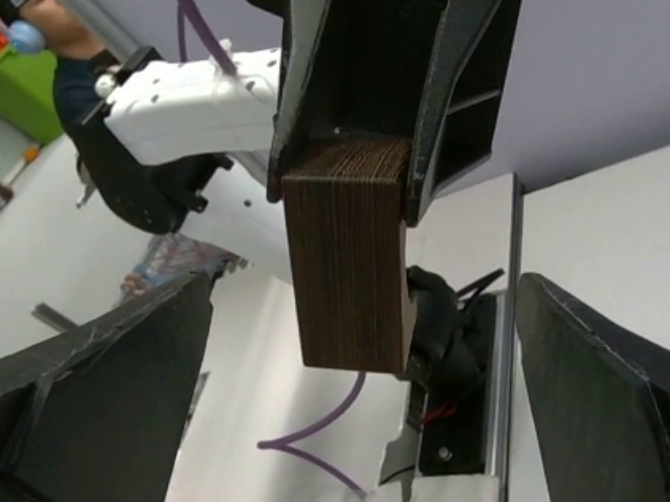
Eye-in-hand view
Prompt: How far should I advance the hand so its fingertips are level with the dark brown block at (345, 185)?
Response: 18 mm.

